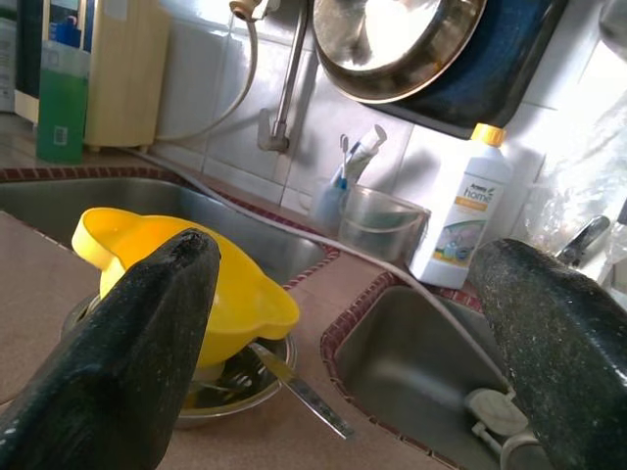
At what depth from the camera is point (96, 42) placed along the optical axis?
614mm

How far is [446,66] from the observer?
1.693 feet

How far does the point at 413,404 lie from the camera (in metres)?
0.541

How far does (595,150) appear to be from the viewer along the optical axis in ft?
1.697

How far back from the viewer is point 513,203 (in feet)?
1.884

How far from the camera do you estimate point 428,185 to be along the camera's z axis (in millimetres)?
620

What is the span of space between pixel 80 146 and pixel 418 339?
58.9cm

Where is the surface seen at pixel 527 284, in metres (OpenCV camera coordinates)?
(0.042, 0.011, 0.079)

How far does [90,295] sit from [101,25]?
506 mm

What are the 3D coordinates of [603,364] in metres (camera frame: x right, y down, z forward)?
(0.044, 0.021, 0.059)

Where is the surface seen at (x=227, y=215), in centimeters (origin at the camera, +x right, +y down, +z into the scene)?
(-14.7, -2.2, 66.9)

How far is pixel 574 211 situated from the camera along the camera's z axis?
0.485m

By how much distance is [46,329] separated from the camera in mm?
263

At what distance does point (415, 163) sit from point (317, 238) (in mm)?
196

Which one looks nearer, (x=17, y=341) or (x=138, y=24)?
(x=17, y=341)

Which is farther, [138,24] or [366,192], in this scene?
[138,24]

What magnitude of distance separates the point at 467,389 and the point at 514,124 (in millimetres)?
377

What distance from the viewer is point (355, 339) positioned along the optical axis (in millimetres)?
422

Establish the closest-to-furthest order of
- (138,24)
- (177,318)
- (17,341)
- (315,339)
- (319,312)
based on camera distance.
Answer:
(177,318)
(17,341)
(315,339)
(319,312)
(138,24)

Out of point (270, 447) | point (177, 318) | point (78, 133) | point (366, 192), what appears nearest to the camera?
point (177, 318)

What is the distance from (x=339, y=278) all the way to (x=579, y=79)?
41.3cm

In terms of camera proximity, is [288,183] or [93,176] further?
[288,183]

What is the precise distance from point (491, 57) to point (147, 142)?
62.3 centimetres
